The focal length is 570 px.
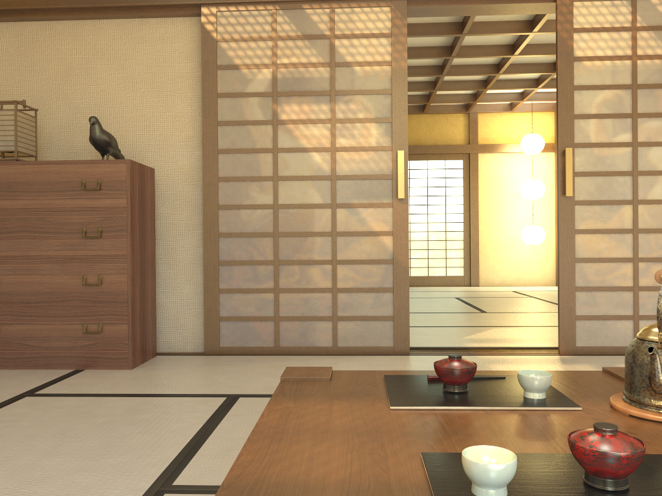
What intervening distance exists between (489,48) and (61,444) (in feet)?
20.5

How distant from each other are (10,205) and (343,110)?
2.05m

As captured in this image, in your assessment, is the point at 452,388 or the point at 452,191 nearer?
the point at 452,388

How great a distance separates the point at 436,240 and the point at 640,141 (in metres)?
6.06

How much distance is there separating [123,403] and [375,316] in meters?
1.67

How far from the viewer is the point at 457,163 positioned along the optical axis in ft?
31.5

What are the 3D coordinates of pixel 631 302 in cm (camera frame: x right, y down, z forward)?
(188, 34, 358)

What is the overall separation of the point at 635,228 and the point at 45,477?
11.2 ft

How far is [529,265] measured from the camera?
31.3 feet

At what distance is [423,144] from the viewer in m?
9.61

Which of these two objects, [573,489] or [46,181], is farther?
[46,181]

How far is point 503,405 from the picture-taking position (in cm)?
121

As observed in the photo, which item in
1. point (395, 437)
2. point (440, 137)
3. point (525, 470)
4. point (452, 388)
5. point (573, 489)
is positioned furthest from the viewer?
point (440, 137)

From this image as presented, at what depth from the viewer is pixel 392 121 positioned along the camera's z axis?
143 inches

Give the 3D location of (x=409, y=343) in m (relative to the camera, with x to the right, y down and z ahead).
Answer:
(0.50, 0.61, 3.64)

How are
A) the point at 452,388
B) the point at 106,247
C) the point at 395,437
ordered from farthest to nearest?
the point at 106,247 > the point at 452,388 > the point at 395,437

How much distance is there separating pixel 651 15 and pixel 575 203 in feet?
4.13

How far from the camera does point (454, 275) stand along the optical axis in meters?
9.61

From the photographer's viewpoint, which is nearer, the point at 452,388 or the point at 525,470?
the point at 525,470

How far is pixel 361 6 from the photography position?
12.0 feet

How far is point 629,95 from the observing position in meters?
3.58

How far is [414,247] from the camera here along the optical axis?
31.6ft

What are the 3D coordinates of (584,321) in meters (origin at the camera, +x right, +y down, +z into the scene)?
(1.59, 0.46, 3.60)
